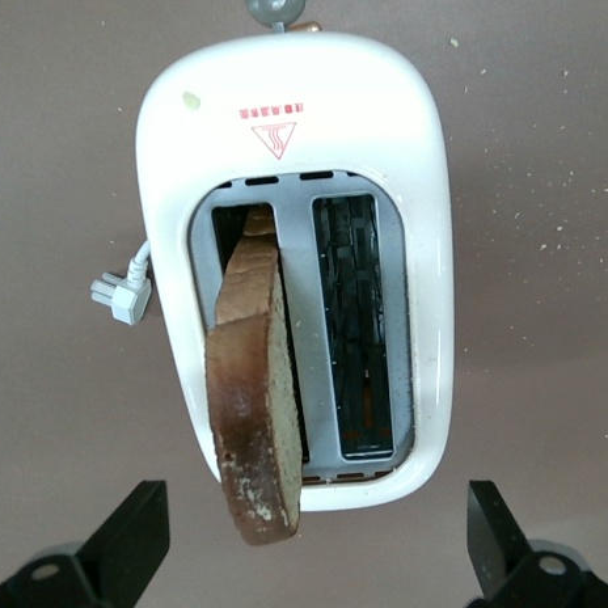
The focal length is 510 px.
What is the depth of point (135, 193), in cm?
36.1
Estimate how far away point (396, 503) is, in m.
0.461
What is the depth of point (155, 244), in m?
0.210
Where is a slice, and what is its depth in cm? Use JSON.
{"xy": [249, 364], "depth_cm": 15.9}
